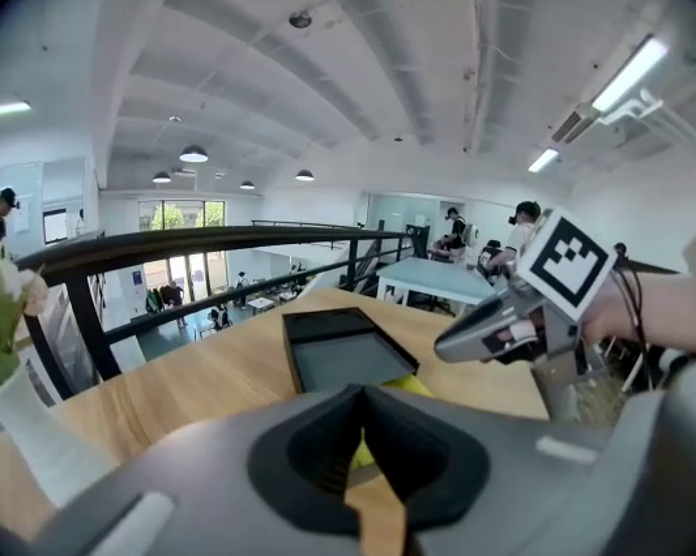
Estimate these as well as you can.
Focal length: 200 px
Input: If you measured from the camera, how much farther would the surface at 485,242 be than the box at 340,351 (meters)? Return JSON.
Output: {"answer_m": 4.28}
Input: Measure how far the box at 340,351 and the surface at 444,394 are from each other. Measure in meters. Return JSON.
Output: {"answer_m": 0.23}
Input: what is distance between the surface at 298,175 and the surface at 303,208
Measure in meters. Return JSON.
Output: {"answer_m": 1.80}
